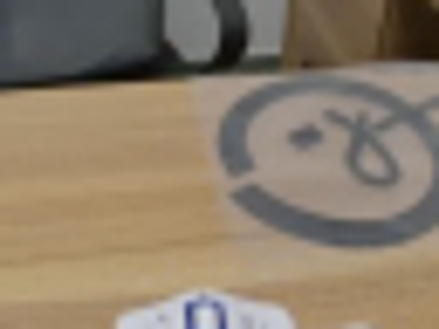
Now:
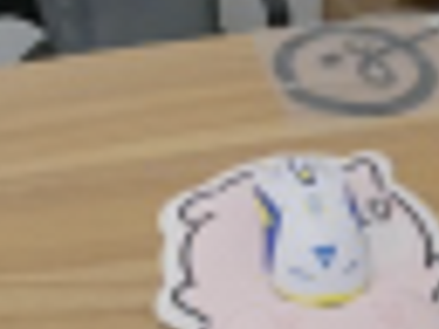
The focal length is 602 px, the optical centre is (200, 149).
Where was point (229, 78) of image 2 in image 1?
[149, 160]
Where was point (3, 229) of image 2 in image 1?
out of view
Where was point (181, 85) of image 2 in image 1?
[75, 166]
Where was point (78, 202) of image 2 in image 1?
out of view
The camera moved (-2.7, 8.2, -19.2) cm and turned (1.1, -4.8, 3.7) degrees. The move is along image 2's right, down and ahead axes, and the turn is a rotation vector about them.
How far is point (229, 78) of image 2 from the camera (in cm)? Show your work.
In image 1: (149, 160)
Lens distortion: small
Corrected for the turn = (149, 160) rotated by (-1.1, 4.8, -3.7) degrees = (201, 173)
Disparity in y = 173 - 78 = 95 px
Pixels from centre = 173 - 149 = 24 px
Depth = (focal length * move down - pixels from centre * move ahead) / disparity = (602 * 8.2 - 24 * (-19.2)) / 95 = (4936.4 - (-460.8)) / 95 = 5397.2 / 95 = 56.8 cm
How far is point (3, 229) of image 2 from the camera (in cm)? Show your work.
In image 1: out of view, so can't triangulate
Depth by eye ~ 42.2 cm
